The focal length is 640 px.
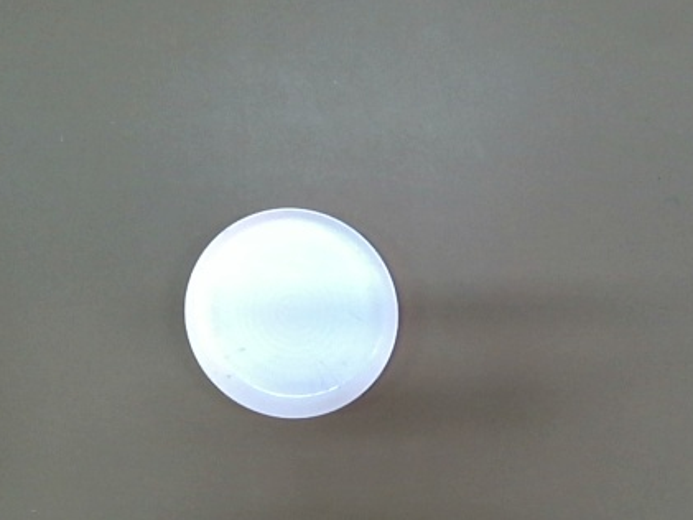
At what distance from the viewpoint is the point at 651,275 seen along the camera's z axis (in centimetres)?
53.9

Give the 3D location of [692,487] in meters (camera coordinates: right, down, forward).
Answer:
(0.315, 0.207, 0.548)

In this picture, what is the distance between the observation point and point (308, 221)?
1.789 feet

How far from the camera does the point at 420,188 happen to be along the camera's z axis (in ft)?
1.795

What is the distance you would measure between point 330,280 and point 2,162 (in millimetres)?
301

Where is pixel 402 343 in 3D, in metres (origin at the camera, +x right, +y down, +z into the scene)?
(0.050, 0.074, 0.559)

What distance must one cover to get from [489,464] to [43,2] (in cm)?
55.1

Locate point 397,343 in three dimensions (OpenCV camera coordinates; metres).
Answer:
(0.045, 0.074, 0.559)

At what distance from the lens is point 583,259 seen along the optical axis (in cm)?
54.2

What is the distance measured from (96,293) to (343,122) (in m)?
0.265

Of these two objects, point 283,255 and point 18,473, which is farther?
point 18,473

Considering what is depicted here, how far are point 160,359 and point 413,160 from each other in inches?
11.24

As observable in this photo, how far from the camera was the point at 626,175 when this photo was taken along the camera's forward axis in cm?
53.5

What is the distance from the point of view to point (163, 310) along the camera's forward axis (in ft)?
1.873

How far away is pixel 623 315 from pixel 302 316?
0.919 feet

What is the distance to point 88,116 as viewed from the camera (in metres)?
0.561

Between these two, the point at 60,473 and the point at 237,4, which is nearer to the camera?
the point at 237,4

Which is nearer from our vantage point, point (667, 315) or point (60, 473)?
point (667, 315)

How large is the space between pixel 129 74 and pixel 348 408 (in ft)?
1.124

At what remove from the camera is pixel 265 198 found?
55.7cm

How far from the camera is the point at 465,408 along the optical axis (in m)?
0.559
